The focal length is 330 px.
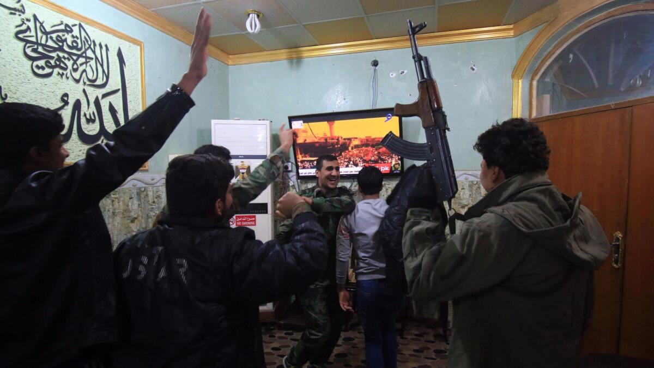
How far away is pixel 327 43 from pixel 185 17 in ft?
4.57

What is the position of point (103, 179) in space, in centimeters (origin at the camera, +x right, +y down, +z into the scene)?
(-49, -1, 71)

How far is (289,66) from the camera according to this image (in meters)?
3.64

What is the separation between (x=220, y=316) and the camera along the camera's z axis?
0.84 m

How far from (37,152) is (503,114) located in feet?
11.2

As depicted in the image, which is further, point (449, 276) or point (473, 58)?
point (473, 58)

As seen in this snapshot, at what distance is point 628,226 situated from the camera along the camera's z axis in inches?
79.6

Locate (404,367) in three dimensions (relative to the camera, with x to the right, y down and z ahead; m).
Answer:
(0.56, 1.34, 2.39)

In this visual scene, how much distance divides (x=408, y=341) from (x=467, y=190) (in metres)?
1.51

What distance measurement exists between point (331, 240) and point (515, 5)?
2.46 meters

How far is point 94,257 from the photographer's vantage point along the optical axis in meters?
0.80

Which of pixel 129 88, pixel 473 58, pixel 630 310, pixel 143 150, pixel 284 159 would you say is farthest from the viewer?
pixel 473 58

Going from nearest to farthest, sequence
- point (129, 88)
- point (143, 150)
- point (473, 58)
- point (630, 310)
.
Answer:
point (143, 150), point (630, 310), point (129, 88), point (473, 58)

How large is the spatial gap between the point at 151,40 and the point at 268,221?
1.86m

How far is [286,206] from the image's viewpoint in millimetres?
1052

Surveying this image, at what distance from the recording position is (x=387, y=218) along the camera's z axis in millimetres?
1729

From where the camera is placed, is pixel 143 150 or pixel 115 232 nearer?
pixel 143 150

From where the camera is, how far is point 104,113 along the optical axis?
7.68 ft

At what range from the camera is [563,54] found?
109 inches

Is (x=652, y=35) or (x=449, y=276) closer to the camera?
(x=449, y=276)

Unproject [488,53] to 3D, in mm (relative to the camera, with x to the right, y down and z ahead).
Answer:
(1551, -1260, 3150)

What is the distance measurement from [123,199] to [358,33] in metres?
2.54

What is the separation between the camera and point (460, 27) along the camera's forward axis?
3111mm
